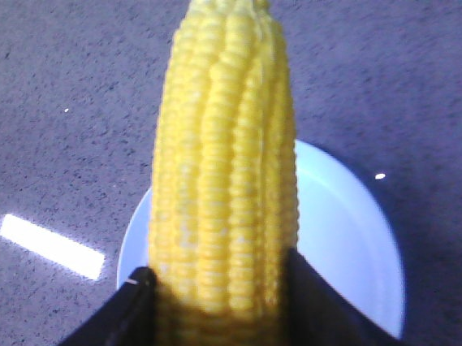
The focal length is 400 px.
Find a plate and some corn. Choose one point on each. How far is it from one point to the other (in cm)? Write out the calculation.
Plate: at (348, 244), depth ≈ 23.3 cm
Corn: at (223, 196), depth ≈ 10.9 cm
Gap in the image plane ≈ 8.1 cm
Depth gap = 23.3 - 10.9 = 12.4 cm
Straight-line distance = √(gap in the image plane² + depth gap²) = √(8.1² + 12.4²) = 14.8 cm
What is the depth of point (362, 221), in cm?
22.6
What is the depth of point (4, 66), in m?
0.46
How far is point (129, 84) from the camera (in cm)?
36.3
